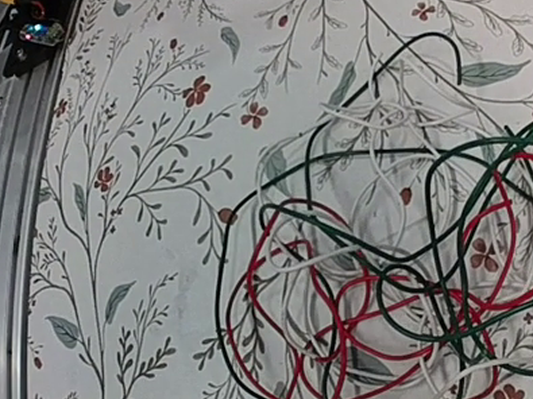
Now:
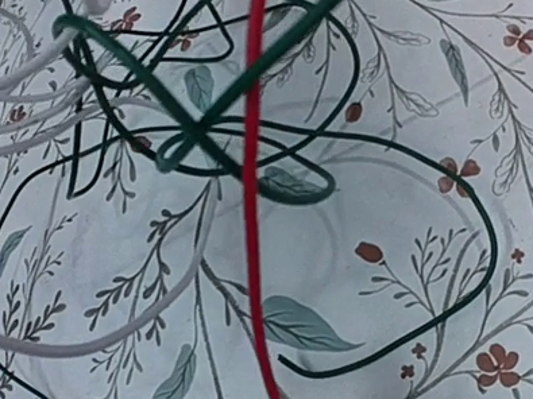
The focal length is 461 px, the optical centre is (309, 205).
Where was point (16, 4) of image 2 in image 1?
[82, 57]
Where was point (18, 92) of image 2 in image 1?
[101, 153]
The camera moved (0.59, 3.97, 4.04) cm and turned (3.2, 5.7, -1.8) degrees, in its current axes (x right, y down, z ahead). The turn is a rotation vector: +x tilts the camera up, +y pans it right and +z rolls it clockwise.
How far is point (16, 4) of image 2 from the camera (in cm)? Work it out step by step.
Same point in image 1: (82, 57)
Lens distortion: too large to triangulate
Estimated depth ≈ 26.1 cm
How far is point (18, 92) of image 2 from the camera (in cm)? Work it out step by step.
Same point in image 1: (101, 153)
Lens distortion: too large to triangulate
Estimated depth ≈ 21.5 cm
